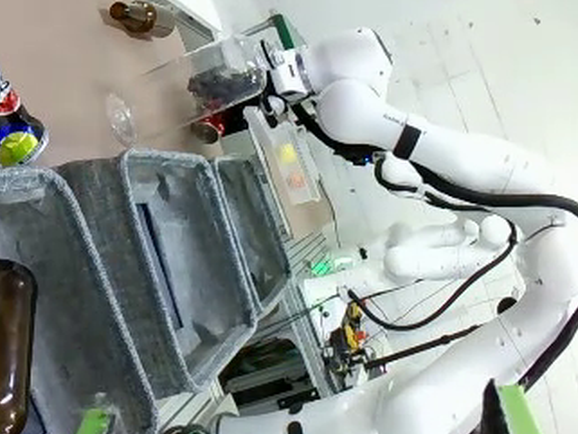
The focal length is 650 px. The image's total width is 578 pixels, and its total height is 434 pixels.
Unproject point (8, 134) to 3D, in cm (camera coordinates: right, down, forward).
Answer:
(-22.7, -6.9, 49.6)

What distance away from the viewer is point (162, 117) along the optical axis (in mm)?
999

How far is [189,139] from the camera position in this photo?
109.4 cm

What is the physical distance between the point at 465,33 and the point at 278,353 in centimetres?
231.7

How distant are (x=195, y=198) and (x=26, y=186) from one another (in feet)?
1.271

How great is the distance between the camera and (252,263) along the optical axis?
3.686ft

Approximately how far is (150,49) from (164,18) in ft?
0.251

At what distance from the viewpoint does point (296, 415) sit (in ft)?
3.462

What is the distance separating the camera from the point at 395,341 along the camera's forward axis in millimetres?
2813

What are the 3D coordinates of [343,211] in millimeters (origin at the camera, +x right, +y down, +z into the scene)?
(317, -32, 3799)

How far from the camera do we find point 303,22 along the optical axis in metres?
3.952

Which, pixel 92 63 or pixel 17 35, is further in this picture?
pixel 92 63

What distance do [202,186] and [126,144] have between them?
0.115 m

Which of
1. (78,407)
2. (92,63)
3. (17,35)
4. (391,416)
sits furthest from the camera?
(391,416)

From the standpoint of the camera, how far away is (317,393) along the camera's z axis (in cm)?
215.5

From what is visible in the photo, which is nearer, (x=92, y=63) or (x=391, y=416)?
(x=92, y=63)

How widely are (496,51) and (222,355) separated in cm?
348.0

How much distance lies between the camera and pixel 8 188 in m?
0.414

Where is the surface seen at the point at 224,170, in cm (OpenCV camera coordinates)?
(-10.6, -7.8, 107.9)

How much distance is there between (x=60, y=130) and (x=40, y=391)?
30.5 centimetres

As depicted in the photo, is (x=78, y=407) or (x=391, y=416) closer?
(x=78, y=407)

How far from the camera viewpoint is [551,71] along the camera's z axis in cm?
361.5

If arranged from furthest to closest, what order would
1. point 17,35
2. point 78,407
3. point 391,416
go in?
point 391,416 > point 17,35 > point 78,407
